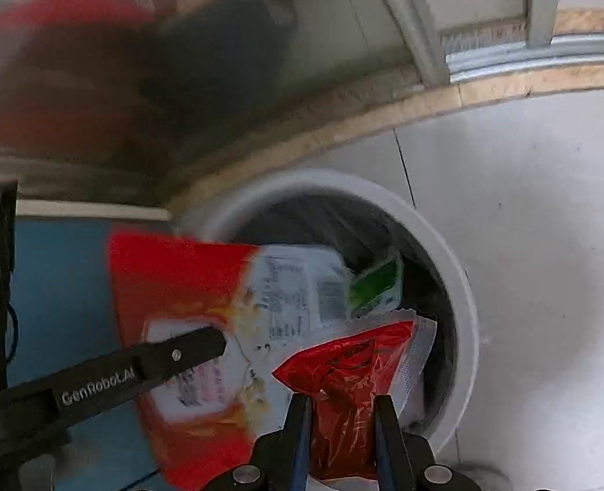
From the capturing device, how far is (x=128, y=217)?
1.614ft

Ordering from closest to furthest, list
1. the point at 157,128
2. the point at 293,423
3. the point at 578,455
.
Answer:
the point at 293,423
the point at 578,455
the point at 157,128

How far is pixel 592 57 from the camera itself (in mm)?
330

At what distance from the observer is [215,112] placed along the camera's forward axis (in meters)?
0.483

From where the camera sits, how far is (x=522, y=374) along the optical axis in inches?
14.26

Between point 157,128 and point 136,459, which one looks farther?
point 157,128

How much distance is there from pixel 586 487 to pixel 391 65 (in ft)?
2.144

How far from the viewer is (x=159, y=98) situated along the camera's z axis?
41.2cm

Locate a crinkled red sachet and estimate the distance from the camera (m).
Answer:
[349, 379], 0.118 m

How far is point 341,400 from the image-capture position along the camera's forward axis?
114 millimetres

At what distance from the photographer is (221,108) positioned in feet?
1.560

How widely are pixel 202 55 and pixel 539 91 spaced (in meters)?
0.426

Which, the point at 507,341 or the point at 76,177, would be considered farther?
the point at 76,177

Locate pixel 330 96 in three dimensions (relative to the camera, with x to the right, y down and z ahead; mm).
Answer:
(36, -223, 495)

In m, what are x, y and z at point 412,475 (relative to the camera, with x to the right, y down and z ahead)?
(0.026, 0.054, 0.069)

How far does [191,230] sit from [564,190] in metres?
0.603

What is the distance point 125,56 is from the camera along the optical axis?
316 millimetres

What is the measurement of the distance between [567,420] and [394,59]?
20.86 inches
